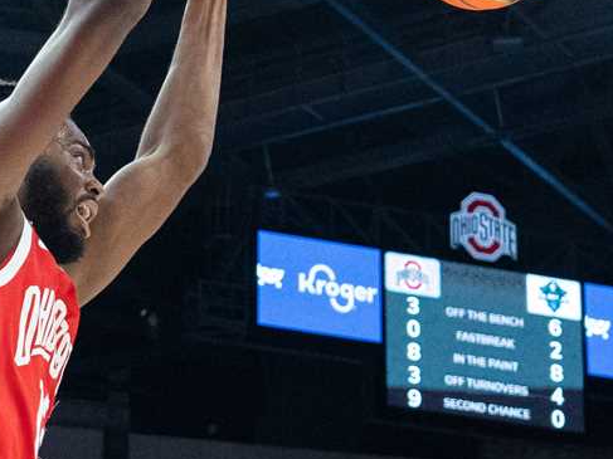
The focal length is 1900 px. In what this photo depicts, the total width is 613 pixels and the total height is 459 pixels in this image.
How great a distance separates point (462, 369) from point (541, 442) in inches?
39.0

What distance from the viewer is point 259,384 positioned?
21.9m

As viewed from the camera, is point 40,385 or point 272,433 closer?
point 40,385

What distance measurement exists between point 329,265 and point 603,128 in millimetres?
3325

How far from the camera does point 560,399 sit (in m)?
14.8

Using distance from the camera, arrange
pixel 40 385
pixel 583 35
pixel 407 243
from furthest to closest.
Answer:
pixel 407 243 → pixel 583 35 → pixel 40 385

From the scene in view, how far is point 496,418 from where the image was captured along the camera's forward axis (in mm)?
14414

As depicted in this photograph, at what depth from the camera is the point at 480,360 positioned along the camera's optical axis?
47.6 ft

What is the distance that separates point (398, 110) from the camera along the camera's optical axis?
48.8ft

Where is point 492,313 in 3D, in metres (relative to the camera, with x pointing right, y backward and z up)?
(1.44, -14.68, -0.65)

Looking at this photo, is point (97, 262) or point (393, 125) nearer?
point (97, 262)

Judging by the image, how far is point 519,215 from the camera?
60.4 feet

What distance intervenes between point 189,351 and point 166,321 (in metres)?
1.40

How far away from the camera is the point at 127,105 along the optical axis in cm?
1538

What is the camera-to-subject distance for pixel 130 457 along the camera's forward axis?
2104 centimetres

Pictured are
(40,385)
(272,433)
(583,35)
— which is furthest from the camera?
(272,433)

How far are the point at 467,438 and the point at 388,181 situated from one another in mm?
5261

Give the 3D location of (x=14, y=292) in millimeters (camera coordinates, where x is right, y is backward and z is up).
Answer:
(-433, -2819, -93)

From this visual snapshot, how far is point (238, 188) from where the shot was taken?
16231 mm

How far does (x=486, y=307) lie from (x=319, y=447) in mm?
7286

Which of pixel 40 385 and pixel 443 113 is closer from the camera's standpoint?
pixel 40 385

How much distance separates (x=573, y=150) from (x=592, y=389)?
11.1ft

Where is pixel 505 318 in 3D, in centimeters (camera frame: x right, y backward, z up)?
(154, -1471, -69)
